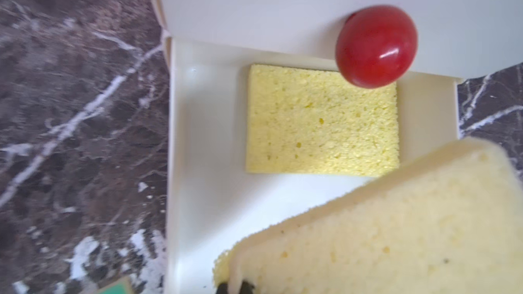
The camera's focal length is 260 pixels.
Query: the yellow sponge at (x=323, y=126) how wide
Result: 7.5 centimeters
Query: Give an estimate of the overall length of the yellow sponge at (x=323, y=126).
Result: 12.1 centimeters
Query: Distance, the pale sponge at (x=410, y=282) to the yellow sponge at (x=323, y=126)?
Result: 12.9 centimeters
